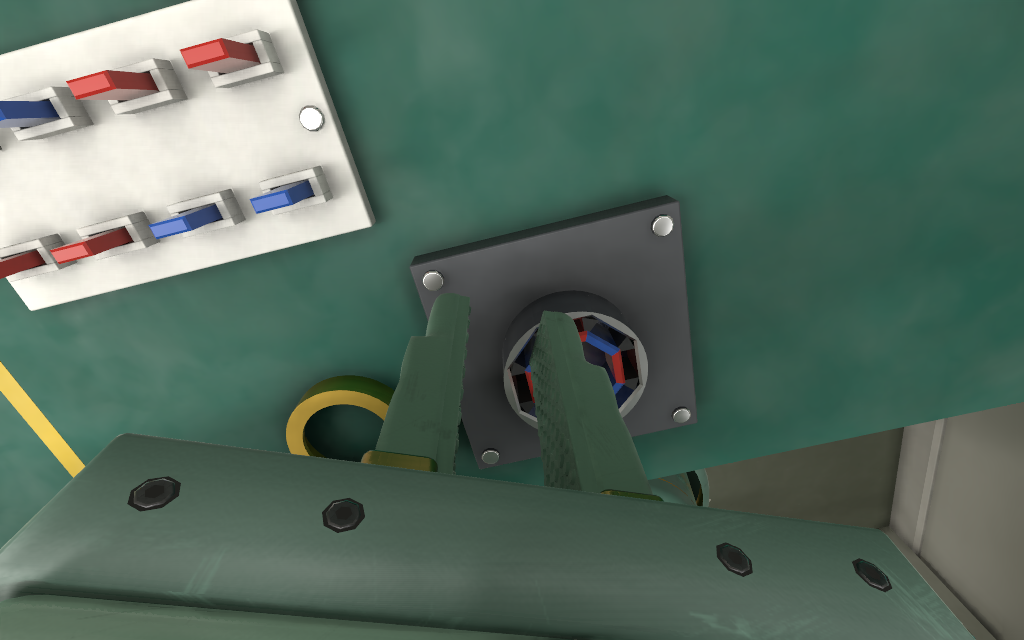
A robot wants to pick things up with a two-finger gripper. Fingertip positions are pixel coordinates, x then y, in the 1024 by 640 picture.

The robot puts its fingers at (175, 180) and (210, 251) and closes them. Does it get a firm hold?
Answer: Yes

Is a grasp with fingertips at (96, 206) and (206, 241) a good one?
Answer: No

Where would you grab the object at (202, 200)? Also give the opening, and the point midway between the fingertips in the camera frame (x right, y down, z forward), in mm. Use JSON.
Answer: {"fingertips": [[179, 166], [225, 259]], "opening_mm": 35, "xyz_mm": [-115, -39, 175]}

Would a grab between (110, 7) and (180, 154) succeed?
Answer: Yes

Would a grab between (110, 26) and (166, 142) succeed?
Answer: Yes

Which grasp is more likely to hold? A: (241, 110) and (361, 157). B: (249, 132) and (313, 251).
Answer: B

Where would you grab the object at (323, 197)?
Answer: [[271, 141], [313, 237]]

